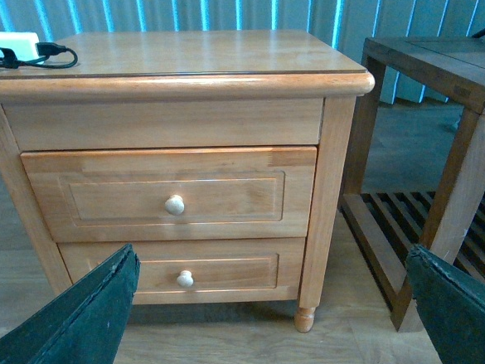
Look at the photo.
The charger near [13, 45] sits 0.424 meters from the gripper's fingertips.
The forward offset of the drawer near [121, 194] from the gripper's fingertips along the approach axis is 0.285 meters.
Compared with the fingertips, the drawer near [121, 194] sits off to the side by 0.160 meters left.
